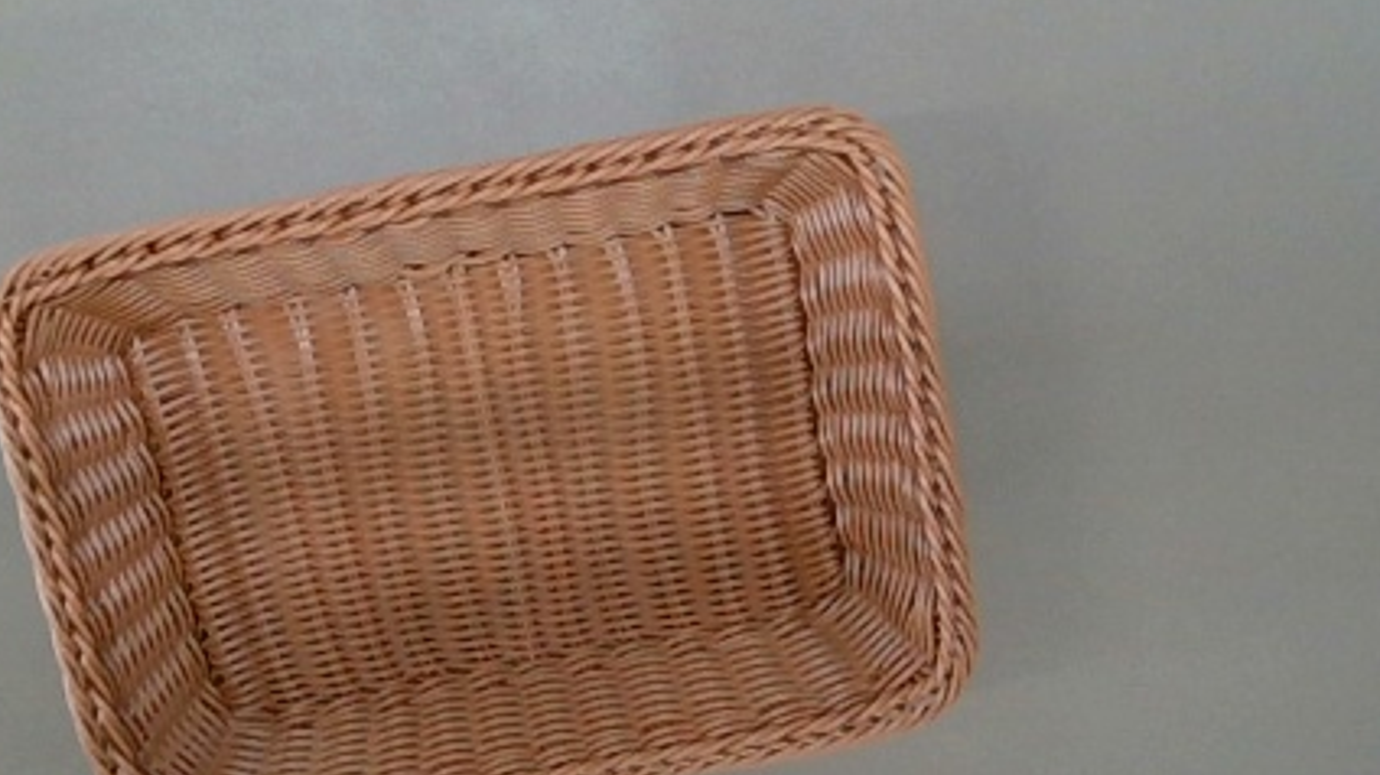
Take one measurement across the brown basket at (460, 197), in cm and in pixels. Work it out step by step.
True span ≈ 32.3 cm
Opposite edges: (38, 573), (946, 400)
Span in pixels = sqrt((946 - 38)^2 + (573 - 400)^2) = 924 px
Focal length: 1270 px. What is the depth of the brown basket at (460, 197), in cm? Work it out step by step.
Depth = focal length * true span / span in pixels = 1270 * 32.3 / 924 = 44.4 cm
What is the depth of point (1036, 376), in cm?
50.3
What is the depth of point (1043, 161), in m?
0.489
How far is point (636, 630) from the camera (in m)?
0.507
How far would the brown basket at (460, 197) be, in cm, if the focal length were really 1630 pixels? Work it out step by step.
Depth = focal length * true span / span in pixels = 1630 * 32.3 / 924 = 57.0 cm
